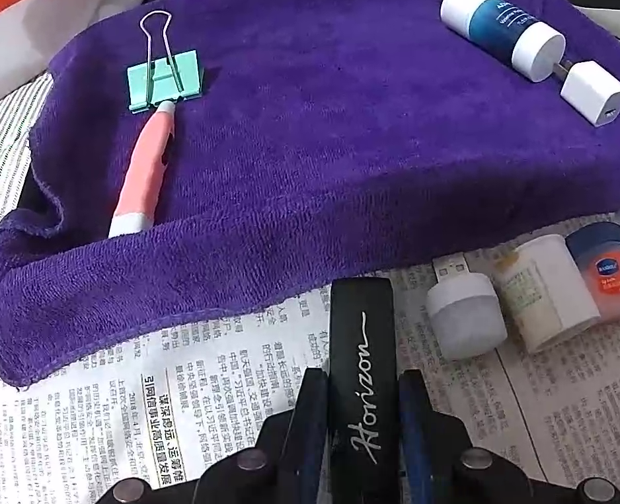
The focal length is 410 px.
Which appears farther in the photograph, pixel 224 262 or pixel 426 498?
pixel 224 262

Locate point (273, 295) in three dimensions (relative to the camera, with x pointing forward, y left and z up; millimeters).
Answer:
(137, 13, -15)

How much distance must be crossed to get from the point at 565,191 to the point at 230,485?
0.479 ft

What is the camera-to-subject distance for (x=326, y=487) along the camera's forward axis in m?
0.11

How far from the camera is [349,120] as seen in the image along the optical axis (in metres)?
0.18

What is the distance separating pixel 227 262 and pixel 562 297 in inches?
4.11

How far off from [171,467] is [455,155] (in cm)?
16.6

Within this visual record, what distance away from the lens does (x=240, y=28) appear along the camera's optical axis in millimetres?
236

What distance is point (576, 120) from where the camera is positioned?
0.587 feet

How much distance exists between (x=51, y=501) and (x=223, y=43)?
0.26 meters

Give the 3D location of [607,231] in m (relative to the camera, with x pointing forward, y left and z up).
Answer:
(0.123, -0.111, 0.010)

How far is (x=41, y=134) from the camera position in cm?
15.6

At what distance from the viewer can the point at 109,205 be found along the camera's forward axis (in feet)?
0.55

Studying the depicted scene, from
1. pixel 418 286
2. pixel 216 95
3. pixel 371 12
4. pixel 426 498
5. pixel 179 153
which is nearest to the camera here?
pixel 426 498

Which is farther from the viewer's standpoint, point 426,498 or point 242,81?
point 242,81

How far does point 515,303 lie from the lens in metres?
0.12

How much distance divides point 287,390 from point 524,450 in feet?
0.26

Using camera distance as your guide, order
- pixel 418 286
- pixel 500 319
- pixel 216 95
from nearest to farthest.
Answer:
pixel 500 319
pixel 418 286
pixel 216 95

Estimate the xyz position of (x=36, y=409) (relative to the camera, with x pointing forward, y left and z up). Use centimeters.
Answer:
(12.6, 11.2, -5.9)

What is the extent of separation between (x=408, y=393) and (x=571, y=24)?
10.63 inches

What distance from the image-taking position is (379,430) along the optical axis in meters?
0.10

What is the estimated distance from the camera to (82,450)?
118 millimetres

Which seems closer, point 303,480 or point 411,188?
point 303,480
